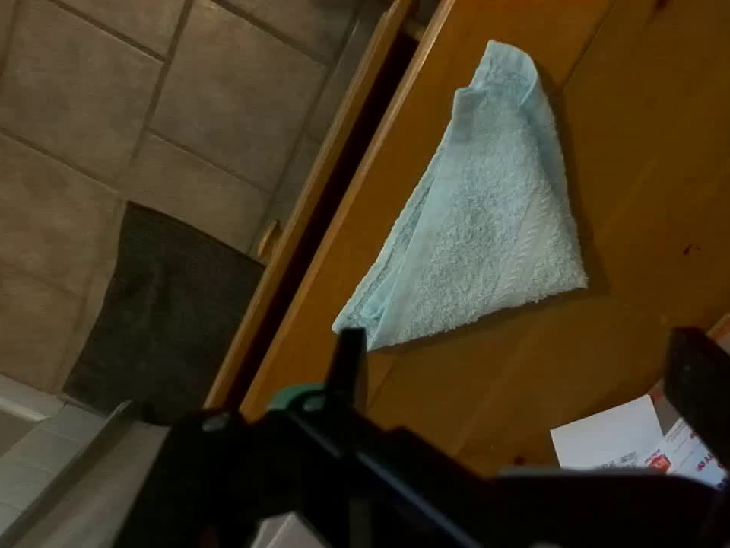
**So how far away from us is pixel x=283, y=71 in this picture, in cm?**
120.6 centimetres

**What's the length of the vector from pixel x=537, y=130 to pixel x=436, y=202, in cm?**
7.6 centimetres

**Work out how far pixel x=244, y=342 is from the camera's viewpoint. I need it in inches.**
21.9 inches

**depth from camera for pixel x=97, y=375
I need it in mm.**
1618 millimetres

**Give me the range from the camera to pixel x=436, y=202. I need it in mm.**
359 millimetres

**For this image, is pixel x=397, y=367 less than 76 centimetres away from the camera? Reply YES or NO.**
YES

